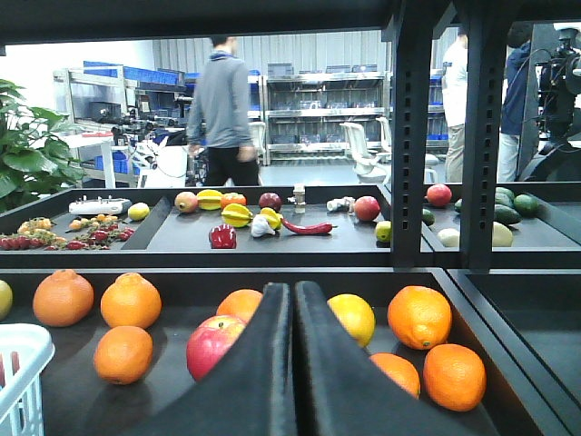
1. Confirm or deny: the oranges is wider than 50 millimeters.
yep
